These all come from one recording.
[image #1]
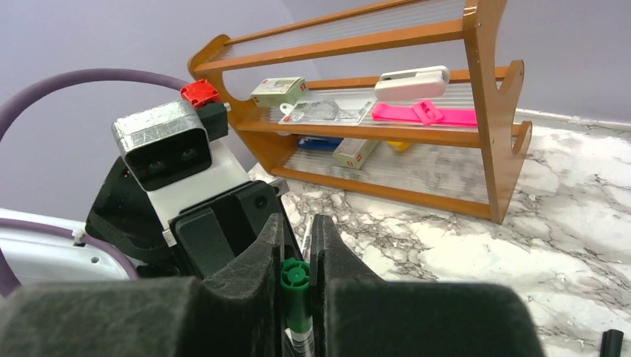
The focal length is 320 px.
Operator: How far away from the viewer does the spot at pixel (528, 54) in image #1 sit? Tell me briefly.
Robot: Around 50.2 cm.
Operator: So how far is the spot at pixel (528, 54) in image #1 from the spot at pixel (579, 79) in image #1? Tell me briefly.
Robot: approx 8.0 cm
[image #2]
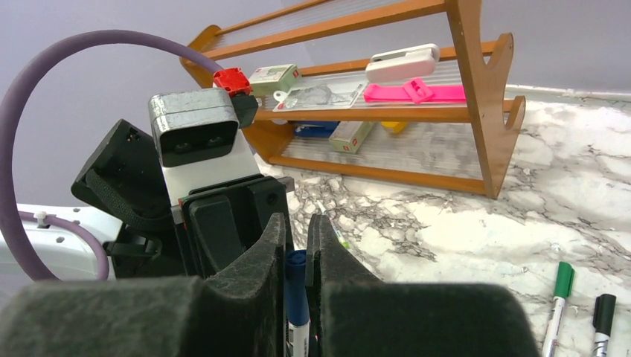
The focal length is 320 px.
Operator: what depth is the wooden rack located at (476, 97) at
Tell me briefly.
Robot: It's 32.9 cm away.
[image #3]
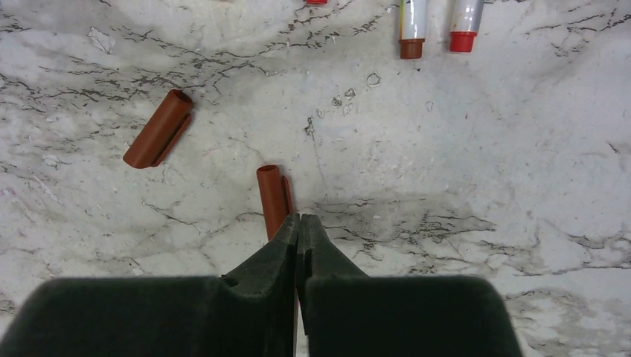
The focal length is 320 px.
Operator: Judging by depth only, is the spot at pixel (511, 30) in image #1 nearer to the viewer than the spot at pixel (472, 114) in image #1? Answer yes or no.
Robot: No
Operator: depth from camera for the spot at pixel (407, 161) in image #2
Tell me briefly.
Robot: About 57.5 cm.
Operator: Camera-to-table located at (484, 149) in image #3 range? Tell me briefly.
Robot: It's about 15.4 cm away.
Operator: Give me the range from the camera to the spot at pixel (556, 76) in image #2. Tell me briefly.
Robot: Approximately 51.7 cm.
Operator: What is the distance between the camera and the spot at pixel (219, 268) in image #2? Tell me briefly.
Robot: Approximately 17.7 cm.
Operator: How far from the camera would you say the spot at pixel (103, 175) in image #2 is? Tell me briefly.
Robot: Roughly 22.7 cm from the viewpoint.
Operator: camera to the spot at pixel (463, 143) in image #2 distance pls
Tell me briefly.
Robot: Looks like 54.1 cm.
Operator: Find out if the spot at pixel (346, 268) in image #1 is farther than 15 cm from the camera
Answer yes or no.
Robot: No
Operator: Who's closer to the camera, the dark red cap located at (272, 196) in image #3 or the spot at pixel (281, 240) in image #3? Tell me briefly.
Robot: I'd say the spot at pixel (281, 240) in image #3.
